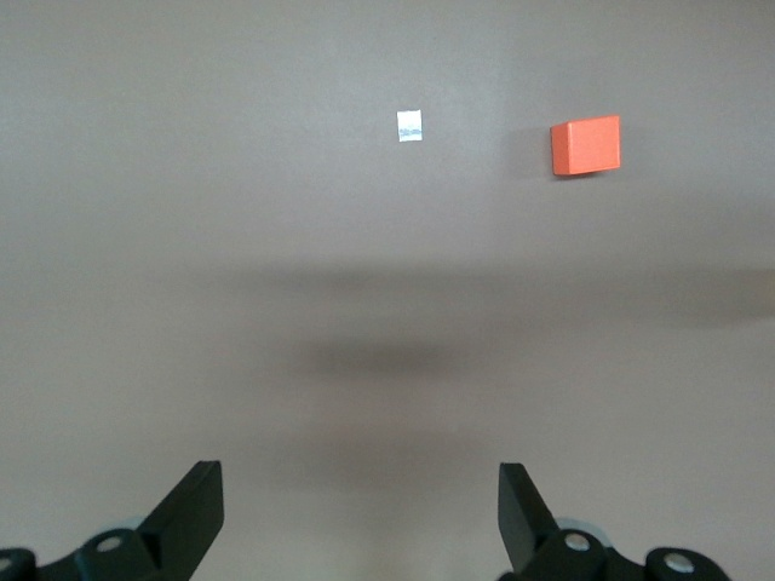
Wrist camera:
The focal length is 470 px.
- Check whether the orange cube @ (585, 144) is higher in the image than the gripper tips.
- Yes.
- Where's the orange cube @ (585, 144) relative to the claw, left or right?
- Right for the orange cube @ (585, 144).
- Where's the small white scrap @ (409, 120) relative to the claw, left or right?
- Right for the small white scrap @ (409, 120).
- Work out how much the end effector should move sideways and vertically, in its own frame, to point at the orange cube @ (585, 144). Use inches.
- It's 7.7 inches right and 7.1 inches up in the gripper's frame.
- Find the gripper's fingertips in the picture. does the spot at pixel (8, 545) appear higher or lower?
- In the picture, the spot at pixel (8, 545) appears lower than the gripper's fingertips.
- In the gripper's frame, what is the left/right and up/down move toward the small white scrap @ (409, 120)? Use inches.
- Shift 1.1 inches right and 8.5 inches up.
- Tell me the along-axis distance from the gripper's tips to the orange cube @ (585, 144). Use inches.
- Approx. 11.8 inches.
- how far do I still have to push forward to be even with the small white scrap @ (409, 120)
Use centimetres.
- Roughly 34.2 centimetres ahead of the tips.
